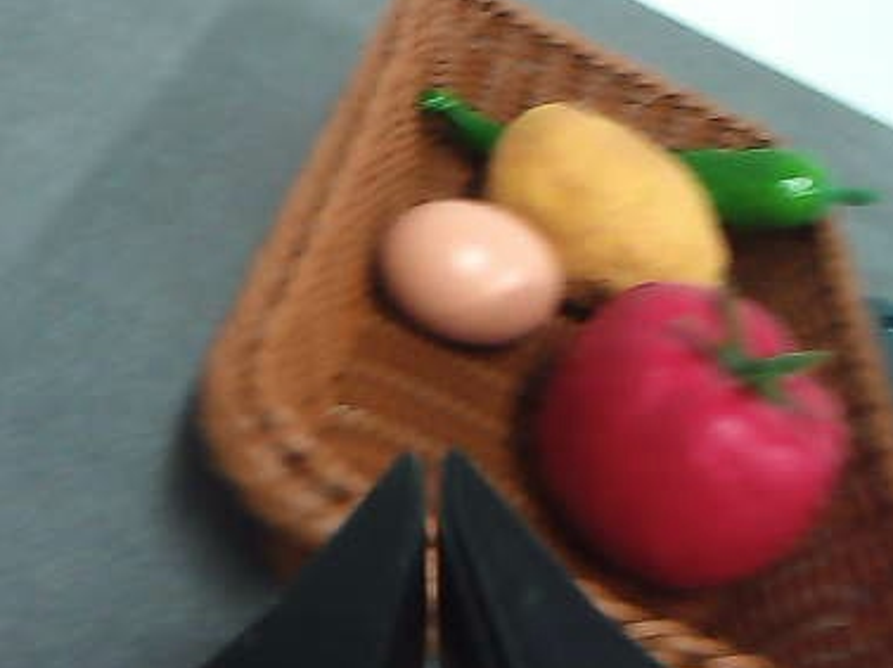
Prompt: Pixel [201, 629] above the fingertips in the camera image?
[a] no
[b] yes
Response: a

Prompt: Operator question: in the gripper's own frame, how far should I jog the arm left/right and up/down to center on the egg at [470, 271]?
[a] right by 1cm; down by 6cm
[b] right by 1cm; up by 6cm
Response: a

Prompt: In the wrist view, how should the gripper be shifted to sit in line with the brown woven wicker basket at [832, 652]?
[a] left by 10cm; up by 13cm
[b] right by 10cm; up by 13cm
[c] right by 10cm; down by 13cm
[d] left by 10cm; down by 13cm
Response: c

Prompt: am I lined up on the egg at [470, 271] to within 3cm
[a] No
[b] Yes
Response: a

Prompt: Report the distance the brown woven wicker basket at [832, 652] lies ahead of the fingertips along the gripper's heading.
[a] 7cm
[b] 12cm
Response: b

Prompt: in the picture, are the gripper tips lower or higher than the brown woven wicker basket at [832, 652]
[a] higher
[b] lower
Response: a

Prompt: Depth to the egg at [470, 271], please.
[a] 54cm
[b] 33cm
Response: b

